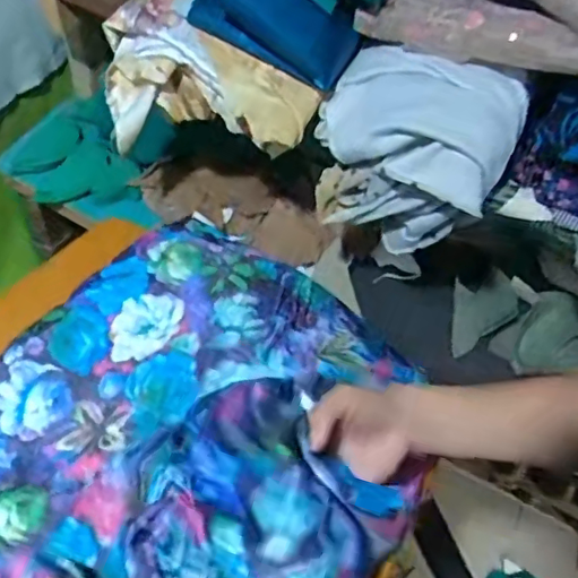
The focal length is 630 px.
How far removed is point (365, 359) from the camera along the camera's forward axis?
66.7 centimetres

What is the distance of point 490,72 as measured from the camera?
58.3cm

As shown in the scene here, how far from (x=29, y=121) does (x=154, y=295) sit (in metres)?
0.56

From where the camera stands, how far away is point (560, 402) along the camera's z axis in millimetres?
451

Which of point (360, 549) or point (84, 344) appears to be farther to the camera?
point (84, 344)

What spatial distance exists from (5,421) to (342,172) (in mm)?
404

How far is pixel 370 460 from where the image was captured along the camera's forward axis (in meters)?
0.47

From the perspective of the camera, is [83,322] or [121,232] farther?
[121,232]

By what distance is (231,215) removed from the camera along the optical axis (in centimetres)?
89.2

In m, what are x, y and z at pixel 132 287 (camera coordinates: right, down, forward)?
(-0.161, -0.001, 0.648)

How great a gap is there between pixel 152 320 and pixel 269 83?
265 millimetres

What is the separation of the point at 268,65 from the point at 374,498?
416 mm

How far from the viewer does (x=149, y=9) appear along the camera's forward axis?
648 mm

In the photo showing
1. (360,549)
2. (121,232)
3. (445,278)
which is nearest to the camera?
(360,549)

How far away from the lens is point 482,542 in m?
1.28

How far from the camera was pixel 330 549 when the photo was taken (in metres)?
0.45

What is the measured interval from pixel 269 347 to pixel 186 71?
0.30 meters

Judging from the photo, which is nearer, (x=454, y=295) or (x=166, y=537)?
(x=166, y=537)

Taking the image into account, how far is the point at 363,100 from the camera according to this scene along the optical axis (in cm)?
60.2

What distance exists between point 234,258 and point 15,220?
614mm

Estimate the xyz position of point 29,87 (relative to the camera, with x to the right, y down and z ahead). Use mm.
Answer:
(-405, -315, 974)

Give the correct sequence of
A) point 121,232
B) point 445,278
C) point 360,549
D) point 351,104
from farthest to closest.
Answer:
point 445,278
point 121,232
point 351,104
point 360,549

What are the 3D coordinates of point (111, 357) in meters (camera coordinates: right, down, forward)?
(-0.174, 0.067, 0.619)
